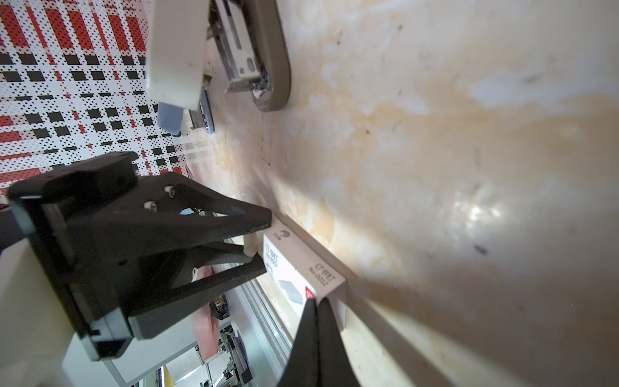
Camera's-eye view: which sideways move, right or left, would carry the gripper clear of the light-blue stapler at x=169, y=117? right
If the camera moved only as far as the light-blue stapler at x=169, y=117 is away, would it still fall short of the grey-beige stapler at x=255, y=50? no
Suppose the lens is sharp at the distance of the grey-beige stapler at x=255, y=50. Is the light-blue stapler at x=169, y=117 blurry from being behind the focus or in front of the focus? behind the focus
